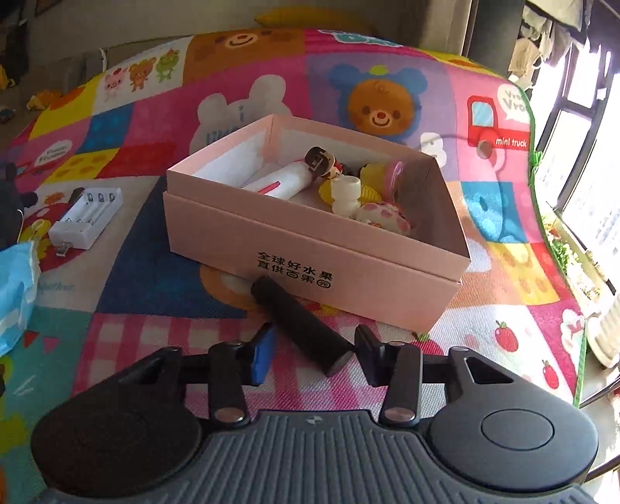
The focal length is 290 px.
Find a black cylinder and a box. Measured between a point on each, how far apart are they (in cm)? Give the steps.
Black cylinder: at (319, 343), depth ~ 14.7 cm
Box: at (364, 270), depth ~ 16.4 cm
Gap in the image plane ~ 4.6 cm
Depth gap = 16.4 - 14.7 = 1.7 cm
Total distance = sqrt(gap in the image plane**2 + depth gap**2) = sqrt(4.6**2 + 1.7**2) = 4.9 cm
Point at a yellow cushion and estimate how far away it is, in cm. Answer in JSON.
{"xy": [302, 16], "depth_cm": 68.6}
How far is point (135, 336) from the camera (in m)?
0.145
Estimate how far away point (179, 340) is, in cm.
15.1
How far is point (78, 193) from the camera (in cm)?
24.1
